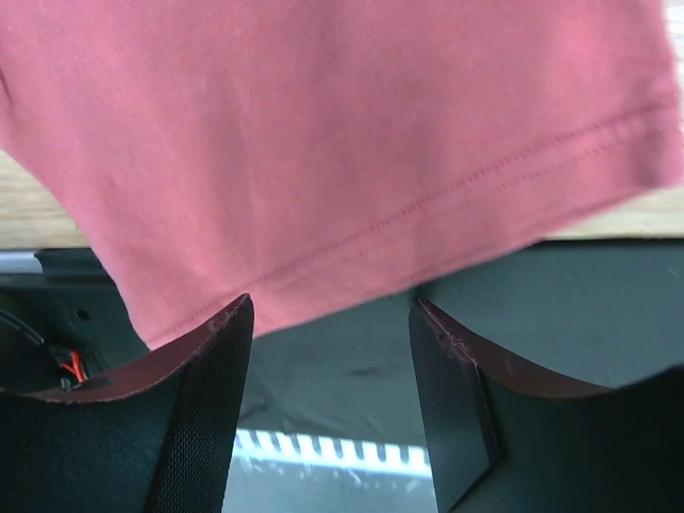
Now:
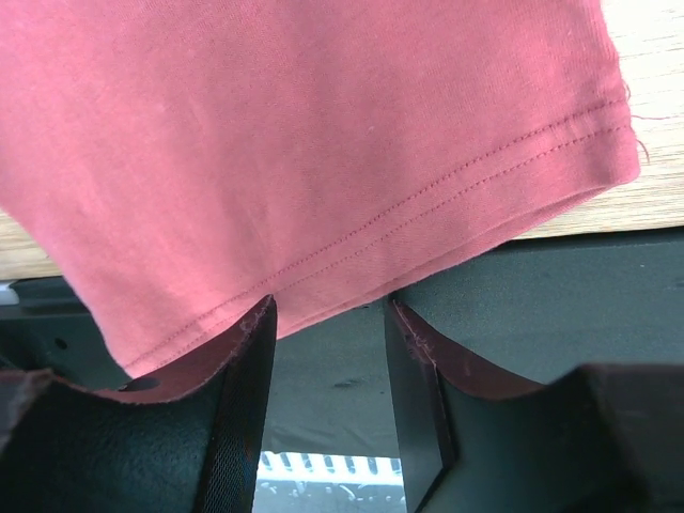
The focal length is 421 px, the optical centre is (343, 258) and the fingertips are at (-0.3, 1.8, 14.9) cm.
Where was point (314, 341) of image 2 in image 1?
[334, 327]
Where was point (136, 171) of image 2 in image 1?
[171, 147]
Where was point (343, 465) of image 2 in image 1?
[352, 451]
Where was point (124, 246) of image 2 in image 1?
[154, 221]
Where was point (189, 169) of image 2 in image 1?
[226, 148]
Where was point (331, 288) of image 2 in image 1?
[358, 276]
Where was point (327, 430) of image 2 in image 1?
[340, 415]
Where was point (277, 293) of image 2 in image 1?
[303, 278]
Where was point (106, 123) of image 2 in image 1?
[145, 97]
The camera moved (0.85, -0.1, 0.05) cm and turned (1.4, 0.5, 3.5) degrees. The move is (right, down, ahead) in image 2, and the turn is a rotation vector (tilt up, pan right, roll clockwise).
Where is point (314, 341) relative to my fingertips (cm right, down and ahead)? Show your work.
Same point in image 1: (334, 327)
Lens distortion: small
Corrected for the turn = (334, 327) rotated by (-1.4, -0.5, -3.5) degrees = (335, 338)
Parallax in x = 335 - 314 = 21 px
Pixels from centre = 335 - 343 = -8 px
Depth = (focal length × move right - pixels from centre × move ahead) / parallax = (421 × 0.85 - (-8) × 0.05) / 21 = (357.85 - (-0.4)) / 21 = 358.25 / 21 = 17.1 cm
Right of the camera = (x - centre x) × depth / focal length = (314 - 343) × 17.1 / 421 = -1.2 cm
Down from the camera = (y - centre y) × depth / focal length = (341 - 258) × 17.1 / 421 = 3.4 cm
Offset = (right, down, depth) - fingertips = (-1.2, 3.4, 17.1) - (-0.3, 1.8, 14.9) = (-0.9, 1.6, 2.2) cm
Between the fingers? no
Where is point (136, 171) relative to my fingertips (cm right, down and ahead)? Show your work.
Same point in image 1: (171, 147)
Lens distortion: small
Corrected for the turn = (171, 147) rotated by (-1.4, -0.5, -3.5) degrees = (162, 168)
Parallax in x = 162 - 136 = 26 px
Pixels from centre = 162 - 343 = -181 px
Depth = (focal length × move right - pixels from centre × move ahead) / parallax = (421 × 0.85 - (-181) × 0.05) / 26 = (357.85 - (-9.05)) / 26 = 366.9 / 26 = 14.1 cm
Right of the camera = (x - centre x) × depth / focal length = (136 - 343) × 14.1 / 421 = -6.9 cm
Down from the camera = (y - centre y) × depth / focal length = (171 - 258) × 14.1 / 421 = -2.9 cm
Offset = (right, down, depth) - fingertips = (-6.9, -2.9, 14.1) - (-0.3, 1.8, 14.9) = (-6.6, -4.7, -0.8) cm
Between the fingers? no
